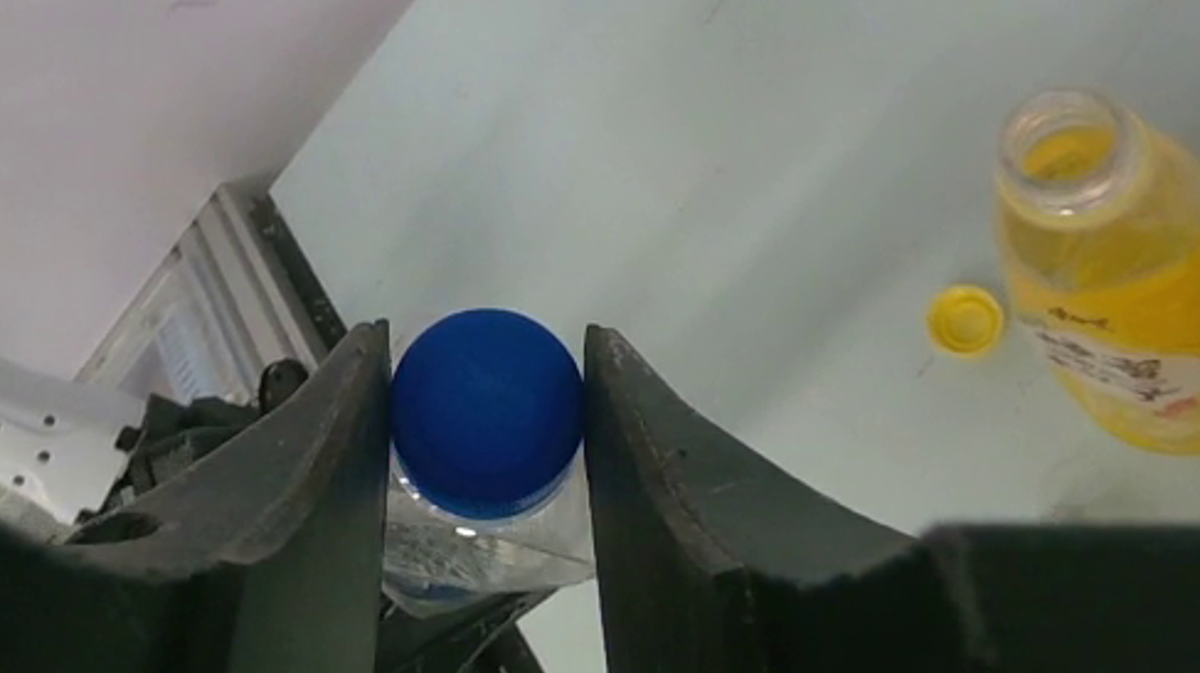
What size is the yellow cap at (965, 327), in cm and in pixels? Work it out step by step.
Actual span ≈ 3.0 cm
Opposite edges: (965, 287), (965, 356)
Apparent span = 356 − 287 = 69 px
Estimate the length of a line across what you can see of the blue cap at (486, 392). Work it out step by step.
Actual span ≈ 3.0 cm
Opposite edges: (486, 309), (486, 518)
Apparent span = 518 − 309 = 209 px
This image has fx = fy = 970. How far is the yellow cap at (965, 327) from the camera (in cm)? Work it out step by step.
Depth = focal length × actual span ÷ apparent span = 970 × 3.0 ÷ 69 = 42.2 cm
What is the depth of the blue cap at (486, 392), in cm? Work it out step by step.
Depth = focal length × actual span ÷ apparent span = 970 × 3.0 ÷ 209 = 13.9 cm
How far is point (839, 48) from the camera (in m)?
0.497
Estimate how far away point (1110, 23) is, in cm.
41.7
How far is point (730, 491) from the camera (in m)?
0.084
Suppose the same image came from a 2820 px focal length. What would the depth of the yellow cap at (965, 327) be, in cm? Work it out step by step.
Depth = focal length × actual span ÷ apparent span = 2820 × 3.0 ÷ 69 = 122.6 cm
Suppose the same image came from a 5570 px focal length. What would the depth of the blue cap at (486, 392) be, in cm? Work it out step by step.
Depth = focal length × actual span ÷ apparent span = 5570 × 3.0 ÷ 209 = 80.0 cm
